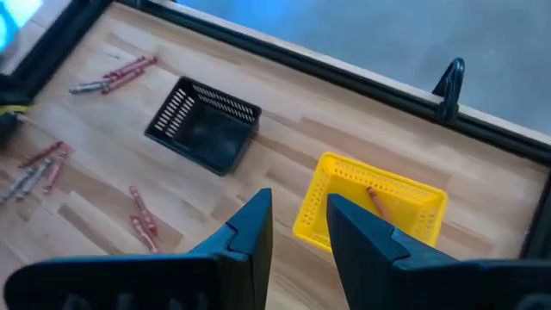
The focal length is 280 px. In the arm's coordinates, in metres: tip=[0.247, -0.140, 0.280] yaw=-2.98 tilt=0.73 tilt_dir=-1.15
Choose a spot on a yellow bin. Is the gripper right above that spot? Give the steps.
Yellow bin: at (414, 201)
Where the gripper would land: (337, 240)
Gap right in the image ≈ 0.103 m
Gap up in the image ≈ 0.047 m
Image right, in the arm's axes = (cos(yaw), sin(yaw)) = (cos(-2.98), sin(-2.98)) = (-0.987, -0.161)
Image up, in the arm's axes = (-sin(yaw), cos(yaw)) = (0.161, -0.987)
Move = gap right · image right + gap up · image up = 0.103 · (-0.987, -0.161) + 0.047 · (0.161, -0.987) = (-0.094, -0.063) m
Goal = tip + move = (0.247, -0.140) + (-0.094, -0.063) = (0.153, -0.203) m
Distance to move = √((-0.094)² + (-0.063)²) = 0.113 m
Lined up (within 0.02 m)? 0.113 ≥ 0.02, so no
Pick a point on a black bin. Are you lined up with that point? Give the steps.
Black bin: at (203, 124)
Where the gripper would land: (337, 240)
Gap right in the image ≈ -0.209 m
Gap up in the image ≈ 0.186 m
Image right, in the arm's axes = (cos(yaw), sin(yaw)) = (cos(-2.98), sin(-2.98)) = (-0.987, -0.161)
Image up, in the arm's axes = (-sin(yaw), cos(yaw)) = (0.161, -0.987)
Move = gap right · image right + gap up · image up = -0.209 · (-0.987, -0.161) + 0.186 · (0.161, -0.987) = (0.236, -0.150) m
Goal = tip + move = (0.247, -0.140) + (0.236, -0.150) = (0.483, -0.290) m
Distance to move = √(0.236² + (-0.150)²) = 0.280 m
Lined up (within 0.02 m)? 0.280 ≥ 0.02, so no
